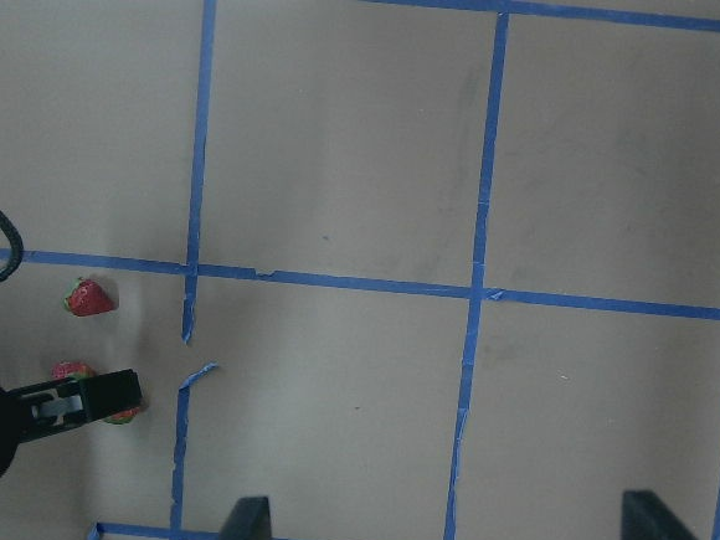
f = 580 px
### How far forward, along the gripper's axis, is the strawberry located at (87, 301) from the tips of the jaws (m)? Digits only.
0.308

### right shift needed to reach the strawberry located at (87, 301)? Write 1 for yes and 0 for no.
0

